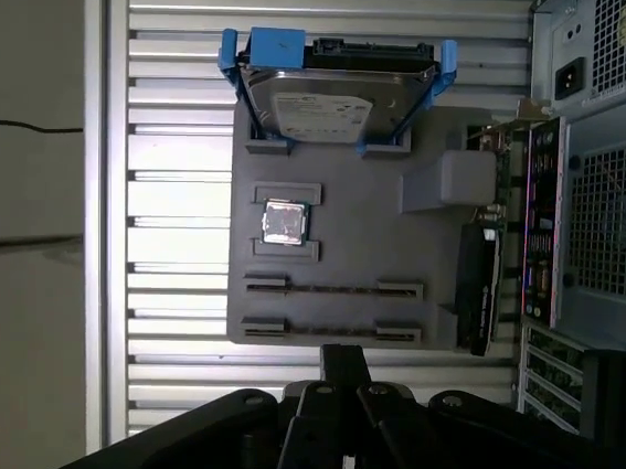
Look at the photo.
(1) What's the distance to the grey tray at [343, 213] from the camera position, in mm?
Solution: 365mm.
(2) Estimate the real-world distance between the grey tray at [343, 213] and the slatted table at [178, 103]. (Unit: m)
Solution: 0.169m.
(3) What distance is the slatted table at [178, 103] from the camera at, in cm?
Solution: 37.0cm.
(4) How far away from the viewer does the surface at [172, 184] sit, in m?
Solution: 0.371m.
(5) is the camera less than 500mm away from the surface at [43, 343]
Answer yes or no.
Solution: No.
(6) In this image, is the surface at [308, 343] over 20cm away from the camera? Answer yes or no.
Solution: Yes.
